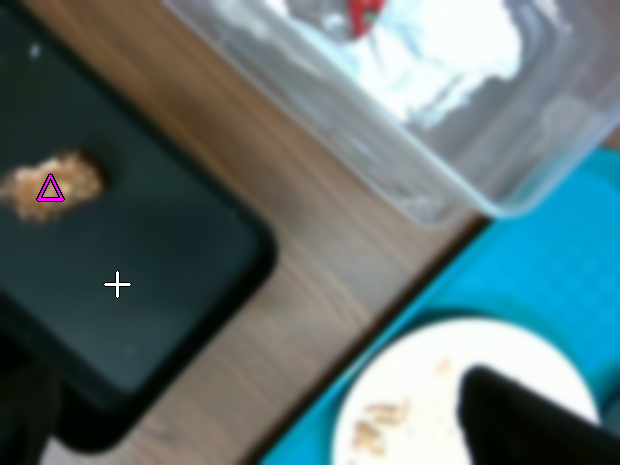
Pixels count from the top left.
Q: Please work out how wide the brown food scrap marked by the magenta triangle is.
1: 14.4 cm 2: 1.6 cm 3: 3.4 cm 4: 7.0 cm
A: 3: 3.4 cm
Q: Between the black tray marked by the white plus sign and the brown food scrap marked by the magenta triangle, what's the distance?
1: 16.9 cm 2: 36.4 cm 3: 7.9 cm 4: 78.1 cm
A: 3: 7.9 cm
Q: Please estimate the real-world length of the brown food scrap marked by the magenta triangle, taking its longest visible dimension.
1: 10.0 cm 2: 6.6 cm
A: 2: 6.6 cm
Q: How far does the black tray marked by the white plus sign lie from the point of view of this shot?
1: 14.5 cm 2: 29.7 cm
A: 2: 29.7 cm
